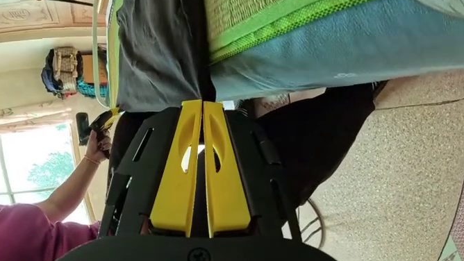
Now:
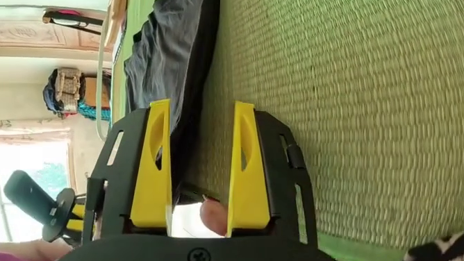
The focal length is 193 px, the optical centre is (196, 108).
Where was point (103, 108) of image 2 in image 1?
[102, 85]
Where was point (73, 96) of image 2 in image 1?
[71, 74]
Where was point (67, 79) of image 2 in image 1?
[63, 58]
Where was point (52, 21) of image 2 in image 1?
out of view
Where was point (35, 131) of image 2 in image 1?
[37, 115]
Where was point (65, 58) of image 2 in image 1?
[60, 37]
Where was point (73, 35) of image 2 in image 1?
[66, 11]
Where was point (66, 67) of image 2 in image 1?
[62, 46]
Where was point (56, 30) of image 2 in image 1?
[49, 7]
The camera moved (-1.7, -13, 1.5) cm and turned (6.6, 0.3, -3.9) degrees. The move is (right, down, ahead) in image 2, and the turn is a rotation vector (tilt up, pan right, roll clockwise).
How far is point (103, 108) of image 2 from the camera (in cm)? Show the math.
Match in image 1: (102, 85)
Lens distortion: too large to triangulate
Estimated depth ≈ 233.4 cm
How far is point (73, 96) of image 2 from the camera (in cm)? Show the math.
Match in image 1: (71, 74)
Lens distortion: too large to triangulate
Estimated depth ≈ 196.6 cm
